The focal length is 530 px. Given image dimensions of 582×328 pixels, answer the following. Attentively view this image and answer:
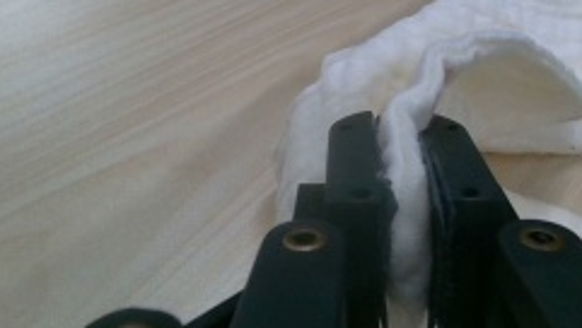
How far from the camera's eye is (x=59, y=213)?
0.171m

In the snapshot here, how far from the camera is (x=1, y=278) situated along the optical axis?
157 millimetres

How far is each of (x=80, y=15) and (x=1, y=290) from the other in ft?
0.391

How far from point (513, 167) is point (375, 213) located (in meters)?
0.152

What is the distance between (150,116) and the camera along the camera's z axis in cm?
19.8

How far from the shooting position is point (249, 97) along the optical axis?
21.2cm

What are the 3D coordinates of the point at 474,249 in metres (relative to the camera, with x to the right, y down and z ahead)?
(0.027, 0.012, 0.075)

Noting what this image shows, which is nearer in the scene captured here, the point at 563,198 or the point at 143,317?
the point at 143,317

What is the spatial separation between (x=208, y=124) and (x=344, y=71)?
73 millimetres

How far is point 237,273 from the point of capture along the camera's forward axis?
168 mm

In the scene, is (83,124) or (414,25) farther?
(83,124)

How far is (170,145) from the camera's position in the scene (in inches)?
7.55

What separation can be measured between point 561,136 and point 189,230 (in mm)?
145

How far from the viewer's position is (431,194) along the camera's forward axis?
8.5cm

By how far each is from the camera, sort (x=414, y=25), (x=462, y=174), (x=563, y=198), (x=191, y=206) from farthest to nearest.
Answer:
(x=563, y=198), (x=191, y=206), (x=414, y=25), (x=462, y=174)

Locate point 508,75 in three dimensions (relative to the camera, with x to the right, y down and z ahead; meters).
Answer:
(0.064, -0.026, 0.148)

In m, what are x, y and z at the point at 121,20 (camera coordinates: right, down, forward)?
(-0.071, -0.061, 0.226)

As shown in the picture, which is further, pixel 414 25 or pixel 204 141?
pixel 204 141

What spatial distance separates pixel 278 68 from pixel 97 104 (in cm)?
7.3

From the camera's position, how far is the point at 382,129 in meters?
0.100

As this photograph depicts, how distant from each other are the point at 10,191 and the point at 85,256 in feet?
0.111

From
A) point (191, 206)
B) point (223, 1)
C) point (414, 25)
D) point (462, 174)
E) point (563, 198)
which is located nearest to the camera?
point (462, 174)

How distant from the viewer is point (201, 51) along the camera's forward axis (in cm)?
22.3
